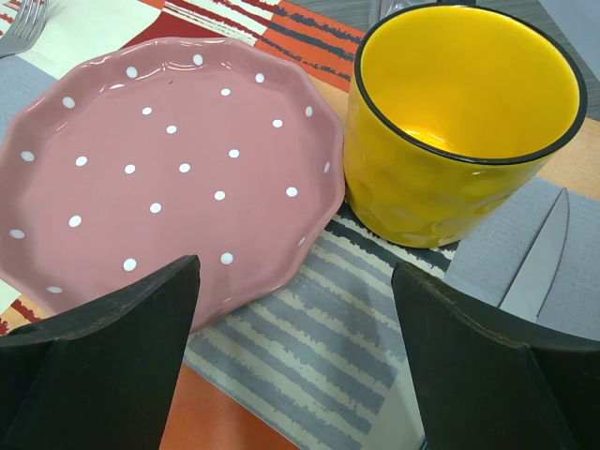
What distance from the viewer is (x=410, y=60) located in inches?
7.05

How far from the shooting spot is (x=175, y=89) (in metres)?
0.241

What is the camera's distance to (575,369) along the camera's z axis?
0.051 m

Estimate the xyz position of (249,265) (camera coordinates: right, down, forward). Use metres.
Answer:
(-0.026, 0.021, 0.186)

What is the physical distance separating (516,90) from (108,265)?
214mm

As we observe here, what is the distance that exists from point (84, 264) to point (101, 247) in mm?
12

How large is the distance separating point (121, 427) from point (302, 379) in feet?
0.313

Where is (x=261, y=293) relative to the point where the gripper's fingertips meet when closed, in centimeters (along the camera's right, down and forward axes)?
(-1.6, 1.4, 1.9)

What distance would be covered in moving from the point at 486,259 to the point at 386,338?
71 mm

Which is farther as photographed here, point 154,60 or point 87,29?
point 87,29

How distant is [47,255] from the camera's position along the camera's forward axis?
18.8 centimetres

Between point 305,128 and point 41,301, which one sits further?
point 305,128

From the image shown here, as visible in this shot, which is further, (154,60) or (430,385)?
(154,60)

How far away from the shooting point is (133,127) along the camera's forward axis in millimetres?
227

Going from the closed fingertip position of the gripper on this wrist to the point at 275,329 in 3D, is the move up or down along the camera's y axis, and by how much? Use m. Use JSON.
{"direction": "down", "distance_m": 0.033}

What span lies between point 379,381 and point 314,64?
206mm

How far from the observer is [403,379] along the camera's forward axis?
0.556 ft

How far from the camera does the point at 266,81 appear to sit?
0.240 m

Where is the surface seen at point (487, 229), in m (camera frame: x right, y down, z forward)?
(0.104, 0.003, 0.204)

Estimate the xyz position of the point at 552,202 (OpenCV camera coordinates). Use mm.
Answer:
(145, -12, 210)

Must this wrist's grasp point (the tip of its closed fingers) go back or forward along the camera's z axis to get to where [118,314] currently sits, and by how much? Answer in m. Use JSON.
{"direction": "back", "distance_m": 0.061}

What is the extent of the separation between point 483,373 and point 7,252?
21.3 centimetres

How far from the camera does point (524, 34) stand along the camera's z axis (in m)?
0.155

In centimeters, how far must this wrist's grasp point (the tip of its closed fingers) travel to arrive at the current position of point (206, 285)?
5.6

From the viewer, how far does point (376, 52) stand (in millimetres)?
162

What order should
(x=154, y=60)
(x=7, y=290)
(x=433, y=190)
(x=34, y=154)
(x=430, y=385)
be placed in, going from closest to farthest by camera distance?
(x=430, y=385) → (x=433, y=190) → (x=7, y=290) → (x=34, y=154) → (x=154, y=60)

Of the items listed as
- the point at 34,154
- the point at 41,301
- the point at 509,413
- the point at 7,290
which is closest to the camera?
the point at 509,413
